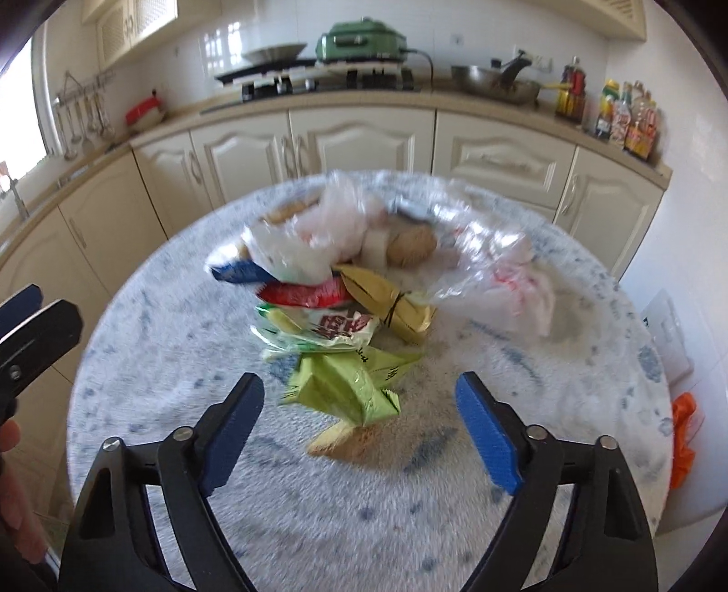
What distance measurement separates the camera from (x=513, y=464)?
5.9 cm

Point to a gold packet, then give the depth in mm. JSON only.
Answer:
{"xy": [387, 301], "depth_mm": 174}

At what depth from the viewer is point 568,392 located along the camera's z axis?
14.3cm

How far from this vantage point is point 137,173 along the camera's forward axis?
2.820 ft

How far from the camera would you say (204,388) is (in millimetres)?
161

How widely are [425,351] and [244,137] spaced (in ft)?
2.825

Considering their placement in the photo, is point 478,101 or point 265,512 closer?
point 265,512

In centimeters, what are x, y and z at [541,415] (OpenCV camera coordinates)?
(11.4, 7.3, 13.6)

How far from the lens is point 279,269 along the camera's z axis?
0.523 feet

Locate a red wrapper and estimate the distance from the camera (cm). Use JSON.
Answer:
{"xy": [310, 294], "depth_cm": 18.5}

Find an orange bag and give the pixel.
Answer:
(683,437)

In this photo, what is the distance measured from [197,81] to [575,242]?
1778mm

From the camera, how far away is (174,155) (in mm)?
797

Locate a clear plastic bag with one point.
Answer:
[496, 273]

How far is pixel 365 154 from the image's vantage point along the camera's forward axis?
70.1cm

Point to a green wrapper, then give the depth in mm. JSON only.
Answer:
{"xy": [346, 387], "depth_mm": 122}

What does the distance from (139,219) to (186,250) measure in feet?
3.547

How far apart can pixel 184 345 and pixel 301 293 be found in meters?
0.102

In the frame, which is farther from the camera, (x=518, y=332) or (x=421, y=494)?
(x=518, y=332)

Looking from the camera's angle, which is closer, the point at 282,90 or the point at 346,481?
the point at 346,481

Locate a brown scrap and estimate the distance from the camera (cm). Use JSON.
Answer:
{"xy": [337, 440], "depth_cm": 12.3}

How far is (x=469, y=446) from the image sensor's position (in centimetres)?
13.1

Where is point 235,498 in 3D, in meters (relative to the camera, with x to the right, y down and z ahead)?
(-0.067, 0.109, 0.114)
